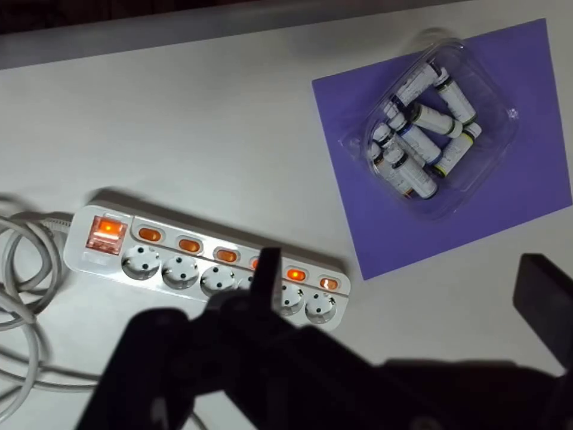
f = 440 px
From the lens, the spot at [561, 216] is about 60.9 centimeters away.
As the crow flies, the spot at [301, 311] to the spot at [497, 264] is 29.7 centimeters.
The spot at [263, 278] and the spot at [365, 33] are 45.7 centimeters apart.
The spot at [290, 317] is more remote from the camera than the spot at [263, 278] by 38.5 centimeters.
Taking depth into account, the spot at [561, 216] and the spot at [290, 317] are 42.2 centimeters apart.
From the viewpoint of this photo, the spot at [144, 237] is 47.8 centimeters away.
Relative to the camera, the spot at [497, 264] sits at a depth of 60.2 centimeters.
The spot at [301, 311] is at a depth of 52.2 centimeters.
